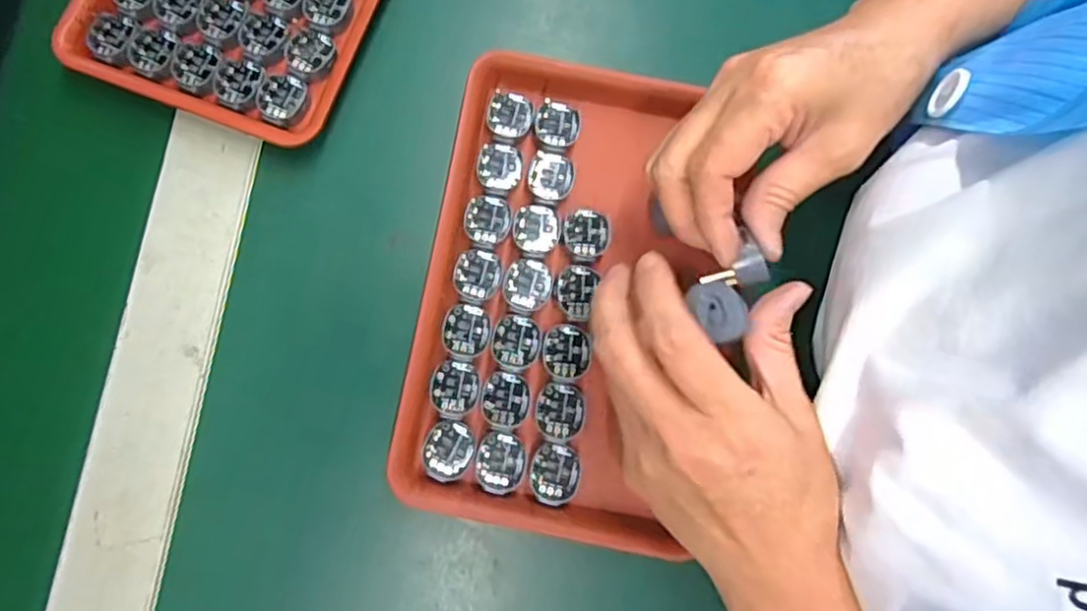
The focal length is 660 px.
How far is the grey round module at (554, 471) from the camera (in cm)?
32.8
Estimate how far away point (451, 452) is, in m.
0.326
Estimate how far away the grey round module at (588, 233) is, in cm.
35.1
